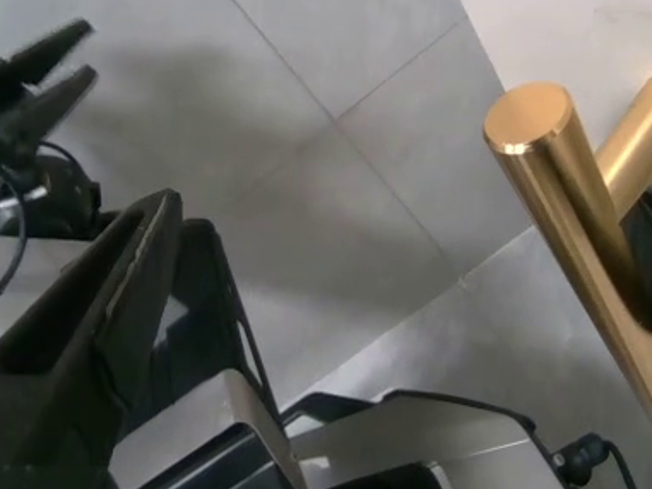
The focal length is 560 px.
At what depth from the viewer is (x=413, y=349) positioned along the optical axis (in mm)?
904

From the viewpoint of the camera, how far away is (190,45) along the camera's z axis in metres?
0.554

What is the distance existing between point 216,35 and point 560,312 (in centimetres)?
58.2

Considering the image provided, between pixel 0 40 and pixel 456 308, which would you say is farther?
pixel 456 308

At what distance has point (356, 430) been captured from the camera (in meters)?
0.602

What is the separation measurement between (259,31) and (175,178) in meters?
0.195

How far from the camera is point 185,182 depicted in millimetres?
654

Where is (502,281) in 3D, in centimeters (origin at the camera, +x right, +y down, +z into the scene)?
(27.6, 5.7, 86.3)

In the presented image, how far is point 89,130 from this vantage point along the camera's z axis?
59.4 cm

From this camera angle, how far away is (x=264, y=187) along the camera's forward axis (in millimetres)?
689

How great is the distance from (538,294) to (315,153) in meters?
0.400

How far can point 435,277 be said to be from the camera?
2.884 feet

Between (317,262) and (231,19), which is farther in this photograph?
(317,262)

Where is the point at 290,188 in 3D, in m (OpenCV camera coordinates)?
(-0.043, -0.070, 0.701)

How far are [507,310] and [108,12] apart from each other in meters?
0.649

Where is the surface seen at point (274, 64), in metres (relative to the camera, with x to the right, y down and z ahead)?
(-0.053, -0.189, 0.583)

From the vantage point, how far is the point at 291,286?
0.813 meters

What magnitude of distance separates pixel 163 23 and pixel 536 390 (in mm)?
638

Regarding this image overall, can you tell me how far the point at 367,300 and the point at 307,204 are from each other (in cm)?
22.2

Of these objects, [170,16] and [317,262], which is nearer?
[170,16]

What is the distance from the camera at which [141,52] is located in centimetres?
54.9
